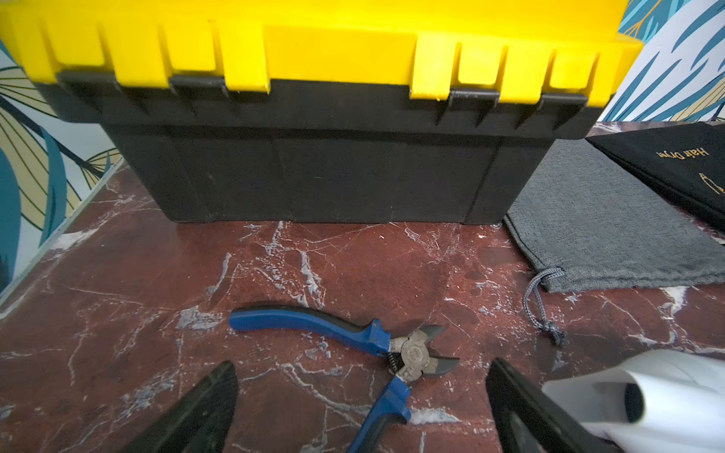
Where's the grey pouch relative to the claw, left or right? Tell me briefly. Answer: Right.
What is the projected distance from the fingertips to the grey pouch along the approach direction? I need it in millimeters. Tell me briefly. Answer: It's 172 millimetres.
